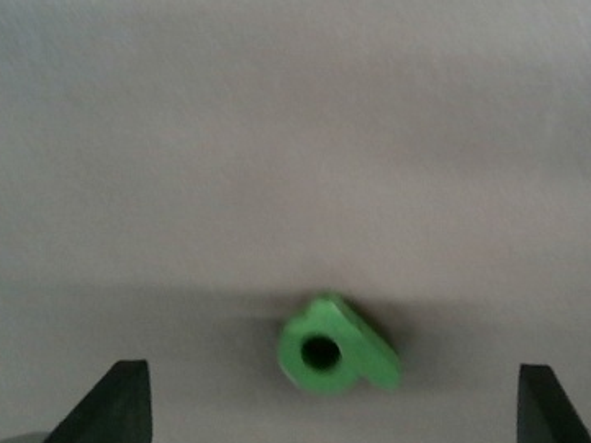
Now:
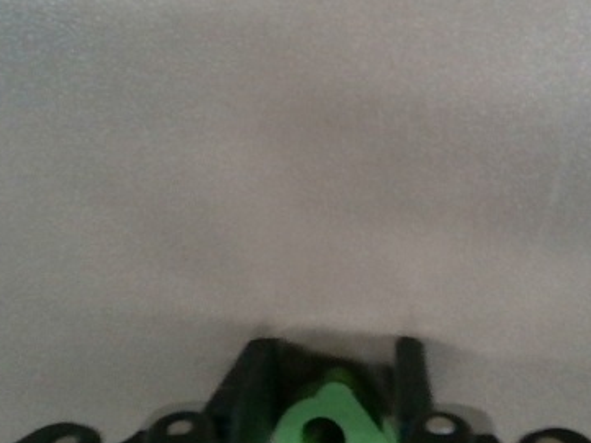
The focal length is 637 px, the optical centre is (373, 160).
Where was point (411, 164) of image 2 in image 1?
[421, 105]
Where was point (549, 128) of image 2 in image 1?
[542, 66]
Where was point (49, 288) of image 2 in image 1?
[110, 236]
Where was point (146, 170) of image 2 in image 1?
[187, 126]
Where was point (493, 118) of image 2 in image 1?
[492, 60]
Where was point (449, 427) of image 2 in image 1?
on the gripper
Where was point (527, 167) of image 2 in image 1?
[525, 102]
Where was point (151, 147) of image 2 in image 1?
[190, 105]
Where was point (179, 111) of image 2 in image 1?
[213, 72]
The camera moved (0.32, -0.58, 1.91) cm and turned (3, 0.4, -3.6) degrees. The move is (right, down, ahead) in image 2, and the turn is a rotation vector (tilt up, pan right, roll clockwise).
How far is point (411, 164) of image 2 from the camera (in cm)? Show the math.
Match in image 1: (421, 105)
Lens distortion: small
Without the rotation = (421, 105) rotated by (-3, -0.4, 3.6) degrees = (419, 141)
Parallax in y = 141 − 164 = -23 px
Pixels from centre = 141 − 160 = -19 px
Depth = (focal length × move down − pixels from centre × move ahead) ÷ parallax = (637 × (-0.58) − (-19) × 1.91) ÷ (-23) = (-369.46 − (-36.29)) ÷ (-23) = -333.17 ÷ (-23) = 14.5 cm
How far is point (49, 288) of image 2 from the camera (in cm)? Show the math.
Match in image 1: (110, 236)
Lens distortion: small
Without the rotation = (110, 236) rotated by (-3, -0.4, 3.6) degrees = (98, 253)
Parallax in x = 98 − 49 = 49 px
Pixels from centre = 98 − 373 = -275 px
Depth = (focal length × move right − pixels from centre × move ahead) ÷ parallax = (637 × 0.32 − (-275) × 1.91) ÷ 49 = (203.84 − (-525.25)) ÷ 49 = 729.09 ÷ 49 = 14.9 cm
